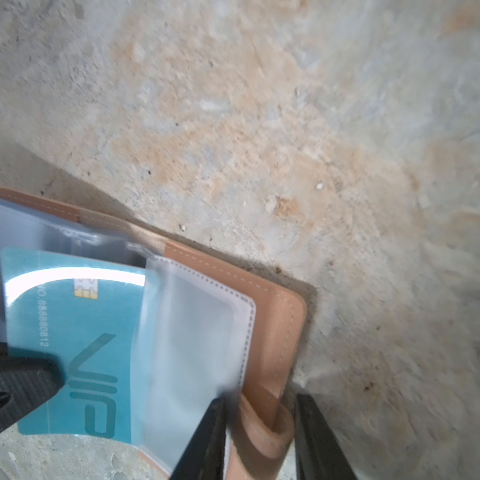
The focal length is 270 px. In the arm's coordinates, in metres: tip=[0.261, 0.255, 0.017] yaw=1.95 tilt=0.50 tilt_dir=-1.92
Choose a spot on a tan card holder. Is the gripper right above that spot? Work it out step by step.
Tan card holder: at (275, 332)
Where the gripper would land: (264, 407)
Offset right in the picture ≈ 0.004 m
Offset up in the picture ≈ 0.025 m
Picture right, in the arm's axes = (cos(yaw), sin(yaw)) = (cos(1.95), sin(1.95)) = (-0.370, 0.929)
Picture up, in the arm's axes = (-sin(yaw), cos(yaw)) = (-0.929, -0.370)
Move = offset right · picture right + offset up · picture up = 0.004 · (-0.370, 0.929) + 0.025 · (-0.929, -0.370) = (-0.025, -0.006) m
New position = tip + move = (0.261, 0.255) + (-0.025, -0.006) = (0.236, 0.249) m
Length of the move = √((-0.025)² + (-0.006)²) = 0.026 m
Lined up (within 0.02 m)? 0.026 ≥ 0.02, so no
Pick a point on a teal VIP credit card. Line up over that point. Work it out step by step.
Teal VIP credit card: at (85, 349)
Where the gripper would land: (264, 407)
Offset right in the picture ≈ -0.077 m
Offset up in the picture ≈ 0.010 m
Picture right, in the arm's axes = (cos(yaw), sin(yaw)) = (cos(1.95), sin(1.95)) = (-0.370, 0.929)
Picture up, in the arm's axes = (-sin(yaw), cos(yaw)) = (-0.929, -0.370)
Move = offset right · picture right + offset up · picture up = -0.077 · (-0.370, 0.929) + 0.010 · (-0.929, -0.370) = (0.019, -0.075) m
New position = tip + move = (0.261, 0.255) + (0.019, -0.075) = (0.280, 0.180) m
Length of the move = √(0.019² + (-0.075)²) = 0.077 m
Lined up before the move (within 0.02 m)? 0.077 ≥ 0.02, so no
